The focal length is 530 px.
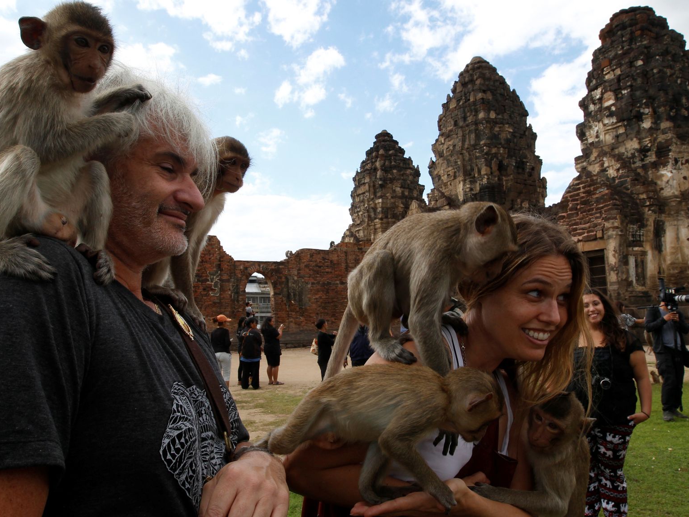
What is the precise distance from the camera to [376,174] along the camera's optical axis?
30.6 metres

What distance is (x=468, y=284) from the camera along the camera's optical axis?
2.36 meters

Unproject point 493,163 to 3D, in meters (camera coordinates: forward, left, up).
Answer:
(24.96, -7.02, 4.47)

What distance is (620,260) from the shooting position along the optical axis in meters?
17.2

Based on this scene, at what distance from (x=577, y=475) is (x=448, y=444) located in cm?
77

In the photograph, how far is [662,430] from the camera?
6846 mm

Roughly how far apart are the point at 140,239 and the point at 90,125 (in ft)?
1.80

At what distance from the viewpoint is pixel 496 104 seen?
25.4 meters

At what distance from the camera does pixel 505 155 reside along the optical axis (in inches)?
992

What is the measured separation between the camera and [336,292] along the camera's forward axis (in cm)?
2508

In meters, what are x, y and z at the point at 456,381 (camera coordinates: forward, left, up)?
(1.66, -0.35, -0.39)

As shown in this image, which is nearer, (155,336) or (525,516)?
(155,336)

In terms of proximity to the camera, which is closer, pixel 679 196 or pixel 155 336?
pixel 155 336

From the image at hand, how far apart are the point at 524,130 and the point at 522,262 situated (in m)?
26.2

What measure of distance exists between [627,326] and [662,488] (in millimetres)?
1689

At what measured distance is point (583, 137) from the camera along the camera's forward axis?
21354 millimetres

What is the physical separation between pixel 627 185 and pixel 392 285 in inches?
766

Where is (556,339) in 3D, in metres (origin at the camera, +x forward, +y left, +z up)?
(2.18, -0.87, -0.33)

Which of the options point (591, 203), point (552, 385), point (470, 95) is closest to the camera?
point (552, 385)

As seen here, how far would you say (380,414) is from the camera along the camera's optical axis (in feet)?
5.32

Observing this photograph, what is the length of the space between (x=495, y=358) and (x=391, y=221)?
2725 cm

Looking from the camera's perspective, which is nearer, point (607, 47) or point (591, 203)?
point (591, 203)

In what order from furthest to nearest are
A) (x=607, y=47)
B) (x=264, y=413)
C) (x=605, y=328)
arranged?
(x=607, y=47)
(x=264, y=413)
(x=605, y=328)
